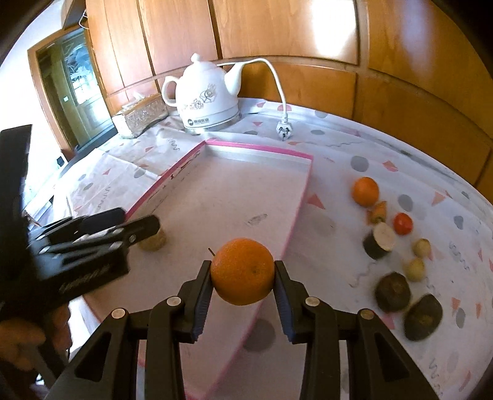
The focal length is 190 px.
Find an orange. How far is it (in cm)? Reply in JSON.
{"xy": [242, 268], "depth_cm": 10.0}
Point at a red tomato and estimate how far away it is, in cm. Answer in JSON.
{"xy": [403, 222], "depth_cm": 17.5}
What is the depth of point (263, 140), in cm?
31.2
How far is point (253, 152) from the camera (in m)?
0.284
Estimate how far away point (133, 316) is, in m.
0.067
